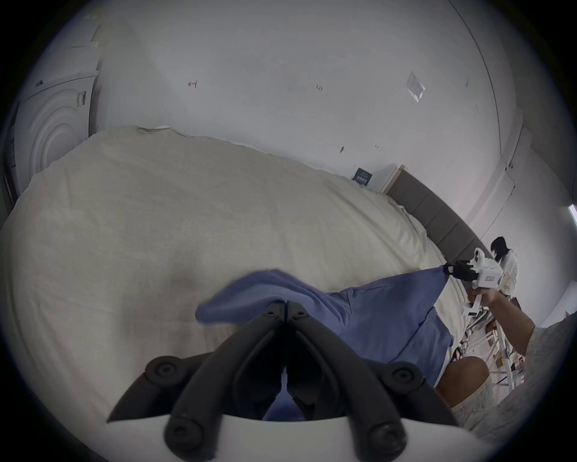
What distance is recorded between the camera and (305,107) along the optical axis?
79.0cm

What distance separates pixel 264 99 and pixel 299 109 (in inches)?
7.89

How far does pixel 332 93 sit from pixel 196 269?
107.7cm

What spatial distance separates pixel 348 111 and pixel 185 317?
1.201m

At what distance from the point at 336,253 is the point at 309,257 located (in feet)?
0.300

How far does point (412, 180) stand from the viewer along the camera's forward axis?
3.520 feet

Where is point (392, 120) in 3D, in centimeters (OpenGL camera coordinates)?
(75.7, 81.7, -92.5)

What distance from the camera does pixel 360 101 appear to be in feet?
2.646

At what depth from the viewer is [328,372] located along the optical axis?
0.048 m

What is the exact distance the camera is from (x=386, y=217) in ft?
2.726

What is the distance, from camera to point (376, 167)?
120.1 cm

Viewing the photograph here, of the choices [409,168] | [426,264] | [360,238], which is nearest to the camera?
[360,238]

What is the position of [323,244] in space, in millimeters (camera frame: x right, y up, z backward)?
(85, -31, -413)

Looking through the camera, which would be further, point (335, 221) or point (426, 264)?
point (426, 264)

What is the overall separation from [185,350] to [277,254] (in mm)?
227

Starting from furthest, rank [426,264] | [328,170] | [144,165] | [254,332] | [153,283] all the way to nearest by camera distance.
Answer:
[328,170] → [426,264] → [144,165] → [153,283] → [254,332]

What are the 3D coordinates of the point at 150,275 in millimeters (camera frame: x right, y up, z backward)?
(-197, -63, -185)

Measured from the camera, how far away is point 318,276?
327 millimetres

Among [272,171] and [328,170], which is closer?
[272,171]

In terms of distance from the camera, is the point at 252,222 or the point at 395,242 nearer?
the point at 252,222

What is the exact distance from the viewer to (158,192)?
29.8cm

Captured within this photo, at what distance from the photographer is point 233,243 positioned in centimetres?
29.8

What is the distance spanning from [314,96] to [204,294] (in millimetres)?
1037
